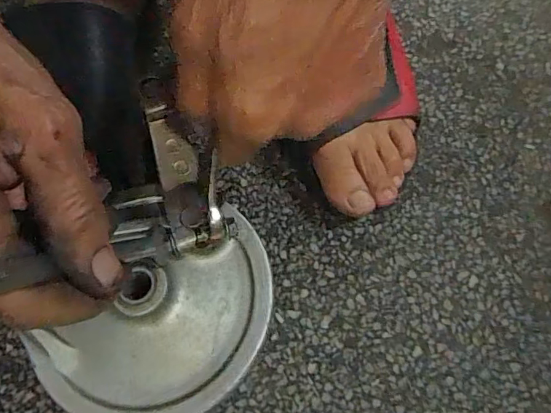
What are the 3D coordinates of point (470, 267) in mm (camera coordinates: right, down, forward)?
(126, 39, 298)

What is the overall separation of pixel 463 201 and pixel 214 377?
0.656ft

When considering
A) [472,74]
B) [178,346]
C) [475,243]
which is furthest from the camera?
[472,74]

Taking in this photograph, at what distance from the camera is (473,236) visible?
0.307m

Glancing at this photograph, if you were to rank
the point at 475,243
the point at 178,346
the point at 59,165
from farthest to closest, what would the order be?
1. the point at 475,243
2. the point at 178,346
3. the point at 59,165

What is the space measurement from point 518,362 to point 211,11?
0.259 m

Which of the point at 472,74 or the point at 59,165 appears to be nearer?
the point at 59,165

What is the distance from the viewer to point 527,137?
33.6cm

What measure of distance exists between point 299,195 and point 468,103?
0.486 ft

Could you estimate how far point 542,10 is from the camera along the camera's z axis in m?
0.381

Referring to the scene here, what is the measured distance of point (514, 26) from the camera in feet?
1.237

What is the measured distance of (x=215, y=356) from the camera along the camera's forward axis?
9.35 inches

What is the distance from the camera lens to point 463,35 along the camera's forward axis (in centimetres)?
37.5

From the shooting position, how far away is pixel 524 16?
1.245 ft

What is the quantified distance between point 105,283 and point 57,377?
0.358 ft

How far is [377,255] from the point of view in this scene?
0.303 m

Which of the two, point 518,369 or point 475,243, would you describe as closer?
point 518,369

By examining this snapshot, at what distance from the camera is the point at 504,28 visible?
1.234 ft

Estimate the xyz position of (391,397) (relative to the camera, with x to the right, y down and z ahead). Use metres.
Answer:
(0.068, 0.111, 0.270)

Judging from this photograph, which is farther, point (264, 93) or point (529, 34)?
point (529, 34)

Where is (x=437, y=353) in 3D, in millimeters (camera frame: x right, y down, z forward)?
(98, 88, 279)

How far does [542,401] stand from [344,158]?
0.182 meters

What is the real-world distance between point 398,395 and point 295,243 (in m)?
0.110
